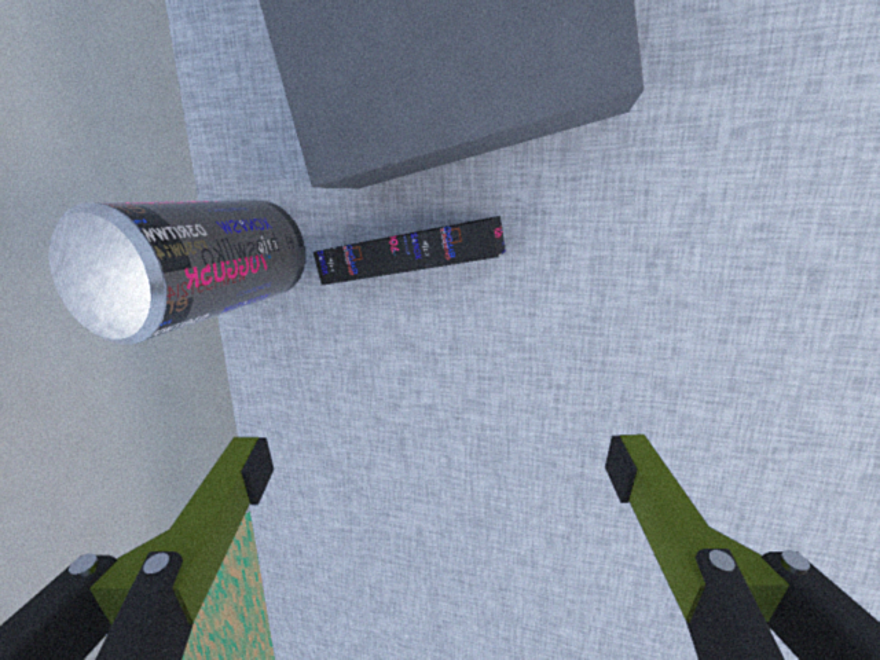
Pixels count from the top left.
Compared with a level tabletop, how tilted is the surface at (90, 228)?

approx. 0 deg

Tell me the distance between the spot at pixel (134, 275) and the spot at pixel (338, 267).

approx. 0.106m

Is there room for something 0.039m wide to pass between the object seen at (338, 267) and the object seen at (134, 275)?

no

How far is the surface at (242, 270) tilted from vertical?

approx. 0 deg

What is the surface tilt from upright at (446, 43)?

approx. 90 deg

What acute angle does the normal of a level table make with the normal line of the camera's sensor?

approx. 23 deg

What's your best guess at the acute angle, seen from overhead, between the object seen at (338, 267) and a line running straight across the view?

approx. 11 deg

